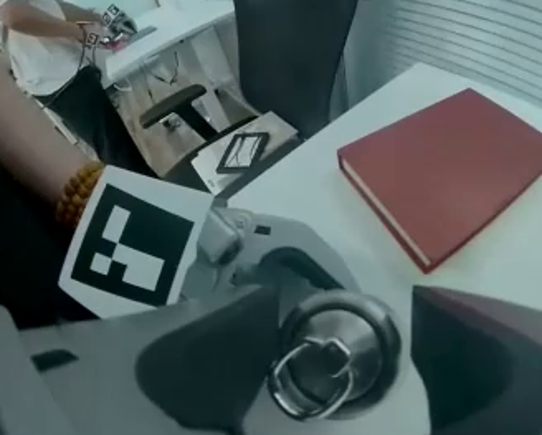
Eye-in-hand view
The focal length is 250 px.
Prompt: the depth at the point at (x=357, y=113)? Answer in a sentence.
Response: Seen from the camera, the point at (x=357, y=113) lies at a depth of 37.2 centimetres.

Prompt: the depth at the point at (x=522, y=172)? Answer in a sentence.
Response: Seen from the camera, the point at (x=522, y=172) lies at a depth of 18.8 centimetres.

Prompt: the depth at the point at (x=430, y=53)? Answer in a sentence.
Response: Seen from the camera, the point at (x=430, y=53) lies at a depth of 37.2 centimetres.

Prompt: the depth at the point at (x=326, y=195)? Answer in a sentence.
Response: Seen from the camera, the point at (x=326, y=195) lies at a depth of 31.2 centimetres.

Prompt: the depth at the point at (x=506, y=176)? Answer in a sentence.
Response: Seen from the camera, the point at (x=506, y=176) lies at a depth of 19.6 centimetres.

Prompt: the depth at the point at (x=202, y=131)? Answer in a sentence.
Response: Seen from the camera, the point at (x=202, y=131) lies at a depth of 91.4 centimetres.

